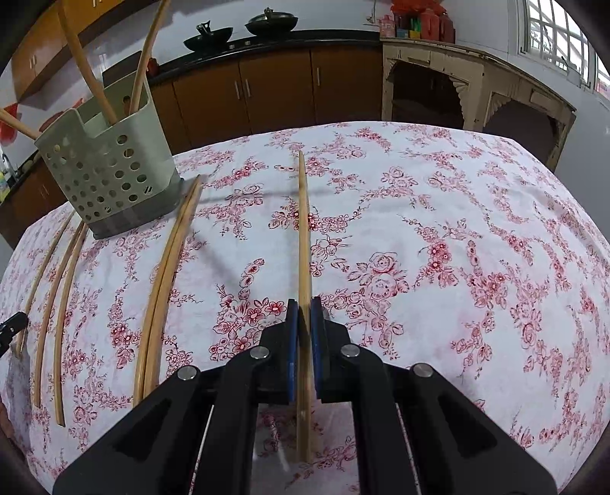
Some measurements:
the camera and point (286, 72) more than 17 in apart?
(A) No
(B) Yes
(B)
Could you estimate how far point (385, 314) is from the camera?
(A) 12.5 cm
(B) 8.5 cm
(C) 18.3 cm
(A)
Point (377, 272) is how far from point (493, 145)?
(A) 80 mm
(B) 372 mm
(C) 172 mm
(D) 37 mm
(B)
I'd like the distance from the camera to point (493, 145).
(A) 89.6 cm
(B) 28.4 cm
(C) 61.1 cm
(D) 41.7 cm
(B)
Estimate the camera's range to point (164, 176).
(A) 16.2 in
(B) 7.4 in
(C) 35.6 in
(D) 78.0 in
(B)
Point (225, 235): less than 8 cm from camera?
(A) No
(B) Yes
(A)
